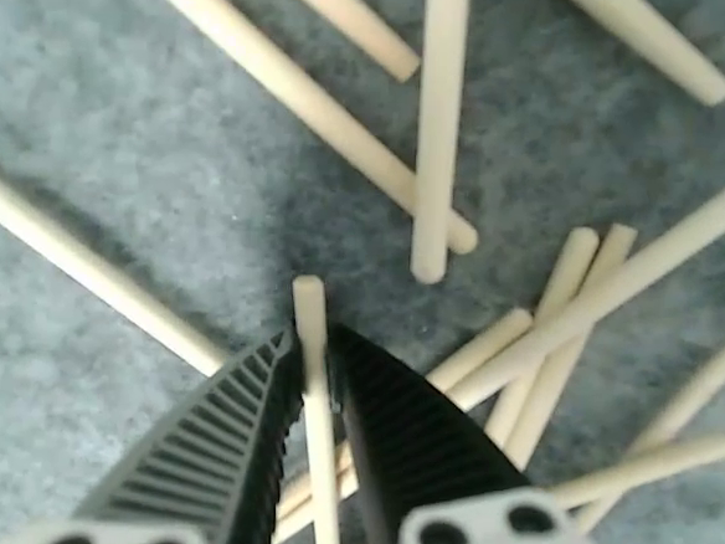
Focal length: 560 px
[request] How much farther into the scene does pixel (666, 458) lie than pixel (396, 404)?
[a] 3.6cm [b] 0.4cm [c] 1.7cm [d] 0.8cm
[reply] a
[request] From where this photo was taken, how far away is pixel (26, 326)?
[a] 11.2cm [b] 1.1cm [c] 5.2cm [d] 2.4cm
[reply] a
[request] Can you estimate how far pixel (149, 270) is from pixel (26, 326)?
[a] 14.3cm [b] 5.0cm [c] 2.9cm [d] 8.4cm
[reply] c
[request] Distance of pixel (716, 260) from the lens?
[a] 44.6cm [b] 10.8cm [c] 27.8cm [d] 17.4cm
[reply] b
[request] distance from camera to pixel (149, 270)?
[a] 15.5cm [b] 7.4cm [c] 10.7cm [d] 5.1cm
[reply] c
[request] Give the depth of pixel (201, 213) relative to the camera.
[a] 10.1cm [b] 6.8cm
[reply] a
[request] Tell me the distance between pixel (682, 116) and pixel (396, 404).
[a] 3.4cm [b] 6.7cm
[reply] b
